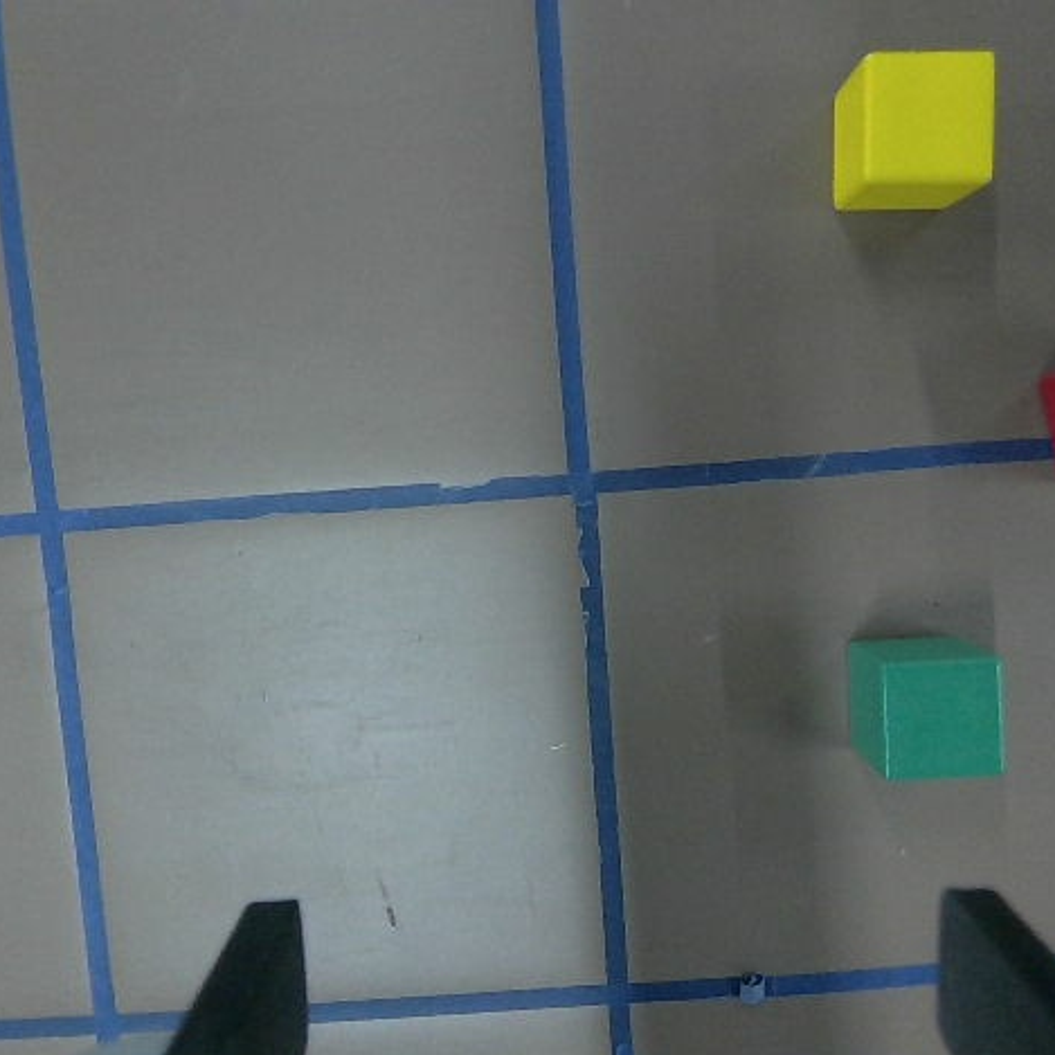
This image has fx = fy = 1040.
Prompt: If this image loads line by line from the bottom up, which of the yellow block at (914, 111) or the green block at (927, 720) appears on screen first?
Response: the green block

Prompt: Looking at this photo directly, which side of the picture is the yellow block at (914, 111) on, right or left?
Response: right

